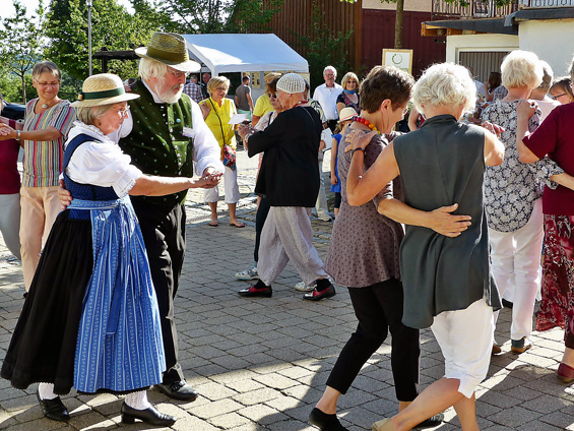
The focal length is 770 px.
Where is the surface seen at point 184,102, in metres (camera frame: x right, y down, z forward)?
(-0.59, -0.65, 4.40)

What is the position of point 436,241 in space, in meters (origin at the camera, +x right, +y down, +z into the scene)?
(0.64, 0.11, 3.30)

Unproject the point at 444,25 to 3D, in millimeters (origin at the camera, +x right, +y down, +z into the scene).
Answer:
(3933, -4732, 19006)

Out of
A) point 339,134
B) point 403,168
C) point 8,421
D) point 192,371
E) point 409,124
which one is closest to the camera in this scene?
point 403,168

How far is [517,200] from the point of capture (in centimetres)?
476

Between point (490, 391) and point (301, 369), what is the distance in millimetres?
1135

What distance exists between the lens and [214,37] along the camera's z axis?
24.2 metres

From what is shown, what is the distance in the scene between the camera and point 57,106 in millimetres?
5919

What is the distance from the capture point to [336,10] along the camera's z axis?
3071 centimetres

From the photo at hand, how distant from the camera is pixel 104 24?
4063 cm

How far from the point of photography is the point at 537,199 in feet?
15.8

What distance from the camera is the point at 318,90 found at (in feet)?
42.4

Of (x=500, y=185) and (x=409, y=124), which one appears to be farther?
(x=409, y=124)

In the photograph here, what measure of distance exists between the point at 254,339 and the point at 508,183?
202 centimetres

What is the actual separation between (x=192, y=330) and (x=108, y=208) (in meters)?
2.01

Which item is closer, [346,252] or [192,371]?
[346,252]

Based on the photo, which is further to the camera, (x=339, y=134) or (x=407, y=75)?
(x=339, y=134)

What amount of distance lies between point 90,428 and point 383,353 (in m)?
1.98

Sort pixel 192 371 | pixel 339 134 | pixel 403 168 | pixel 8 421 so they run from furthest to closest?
pixel 339 134 > pixel 192 371 > pixel 8 421 > pixel 403 168

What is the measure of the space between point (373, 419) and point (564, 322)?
1491 mm

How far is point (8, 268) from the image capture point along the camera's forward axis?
766 centimetres

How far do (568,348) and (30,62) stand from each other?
36.0m

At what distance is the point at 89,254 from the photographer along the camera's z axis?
3.75 meters
